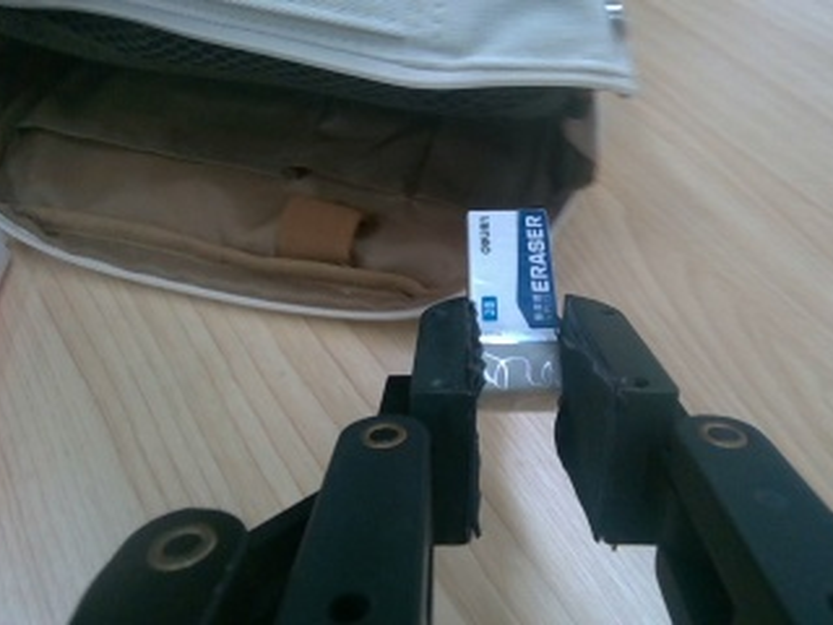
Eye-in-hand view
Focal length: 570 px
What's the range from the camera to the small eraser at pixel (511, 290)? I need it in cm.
9.9 cm
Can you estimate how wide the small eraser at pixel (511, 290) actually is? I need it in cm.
1.4 cm
